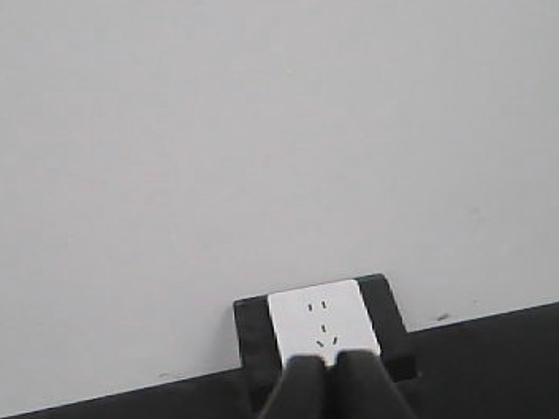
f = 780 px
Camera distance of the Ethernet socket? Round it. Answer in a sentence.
There isn't an Ethernet socket in this view.
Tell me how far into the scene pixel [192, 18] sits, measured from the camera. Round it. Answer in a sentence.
Pixel [192, 18] is at a depth of 66 centimeters.
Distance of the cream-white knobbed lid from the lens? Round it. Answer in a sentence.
I can't find the cream-white knobbed lid in this picture.
